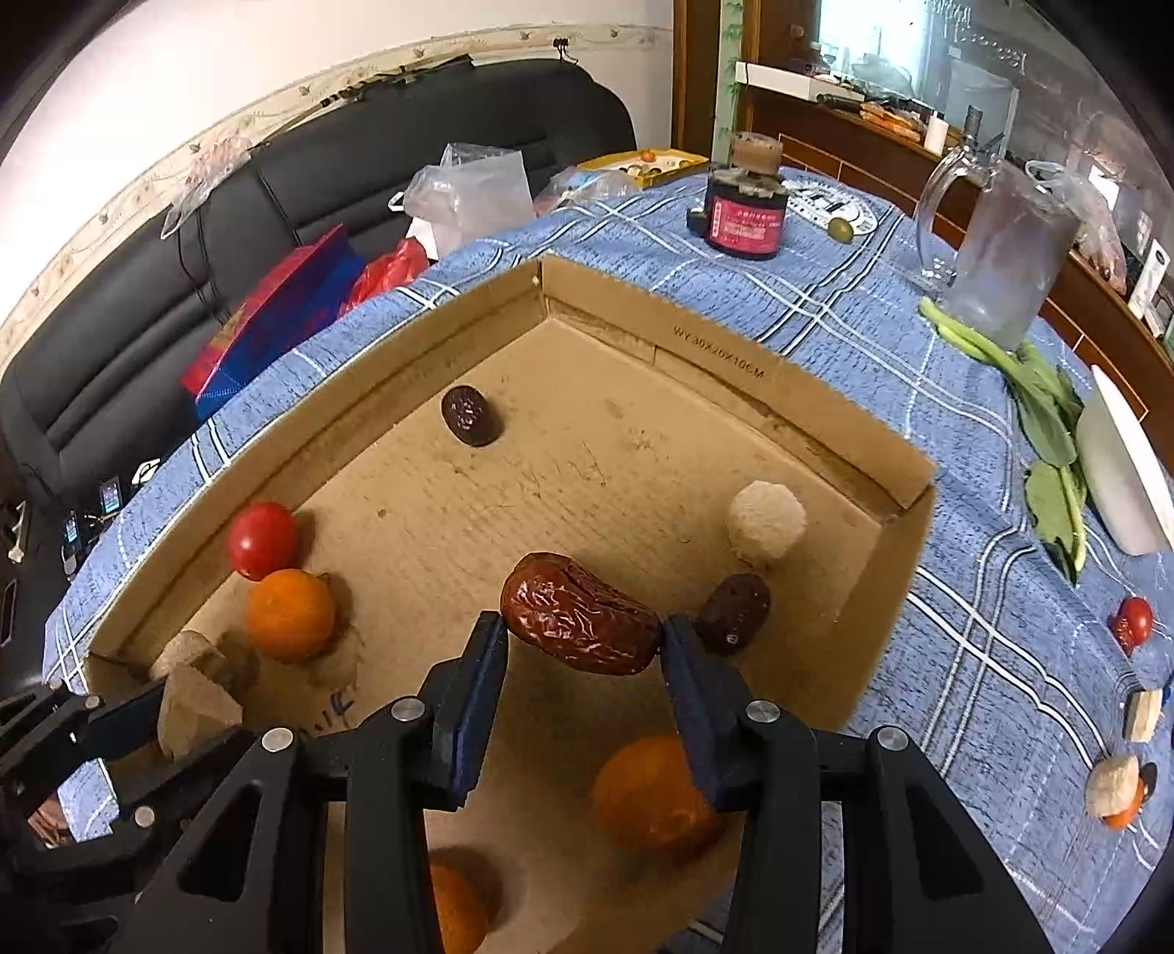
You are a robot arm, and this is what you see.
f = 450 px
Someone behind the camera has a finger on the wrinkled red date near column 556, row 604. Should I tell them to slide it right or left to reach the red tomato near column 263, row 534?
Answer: left
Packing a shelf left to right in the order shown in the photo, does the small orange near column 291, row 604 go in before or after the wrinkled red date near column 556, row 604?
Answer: before
